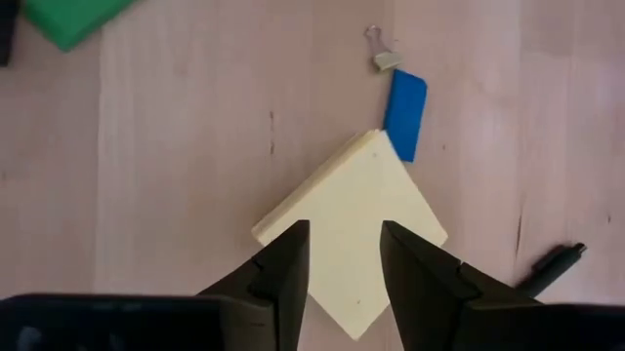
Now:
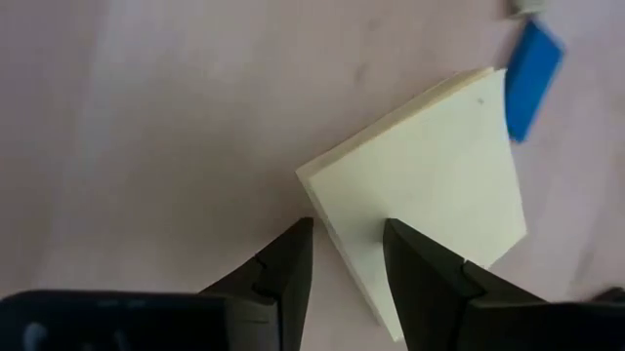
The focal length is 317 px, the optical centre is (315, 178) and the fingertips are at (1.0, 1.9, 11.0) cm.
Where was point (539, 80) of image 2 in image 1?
[413, 111]
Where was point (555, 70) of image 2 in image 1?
[425, 102]
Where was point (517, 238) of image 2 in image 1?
[442, 240]
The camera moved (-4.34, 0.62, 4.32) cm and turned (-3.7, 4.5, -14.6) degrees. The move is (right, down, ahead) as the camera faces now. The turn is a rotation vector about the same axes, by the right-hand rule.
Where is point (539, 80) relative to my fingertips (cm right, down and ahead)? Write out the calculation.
Same point in image 1: (413, 111)
Lens distortion: small
With the camera's turn undone = (413, 111) rotated by (3.7, -4.5, 14.6) degrees = (404, 115)
Disparity in x = 404 - 539 = -135 px
Pixels from centre = 404 - 315 = 89 px
Depth = (focal length × move right - pixels from centre × move ahead) / disparity = (317 × (-4.34) - 89 × 4.32) / (-135) = (-1375.78 - 384.48) / (-135) = -1760.26 / (-135) = 13.0 cm
Right of the camera = (x - centre x) × depth / focal length = (539 - 315) × 13.0 / 317 = 9.2 cm
Down from the camera = (y - centre y) × depth / focal length = (80 - 178) × 13.0 / 317 = -4.0 cm
Offset = (right, down, depth) - fingertips = (9.2, -4.0, 13.0) - (1.0, 1.9, 11.0) = (8.2, -5.9, 2.0) cm
Is that point where the fingertips would close? no
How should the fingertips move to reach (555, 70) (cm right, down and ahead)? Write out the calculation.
Same point in image 1: (425, 102)
Lens distortion: small
With the camera's turn undone = (425, 102) rotated by (3.7, -4.5, 14.6) degrees = (417, 109)
Disparity in x = 417 - 555 = -138 px
Pixels from centre = 417 - 315 = 102 px
Depth = (focal length × move right - pixels from centre × move ahead) / disparity = (317 × (-4.34) - 102 × 4.32) / (-138) = (-1375.78 - 440.64) / (-138) = -1816.42 / (-138) = 13.2 cm
Right of the camera = (x - centre x) × depth / focal length = (555 - 315) × 13.2 / 317 = 10.0 cm
Down from the camera = (y - centre y) × depth / focal length = (70 - 178) × 13.2 / 317 = -4.5 cm
Offset = (right, down, depth) - fingertips = (10.0, -4.5, 13.2) - (1.0, 1.9, 11.0) = (9.0, -6.4, 2.2) cm
Is that point where the fingertips would close? no
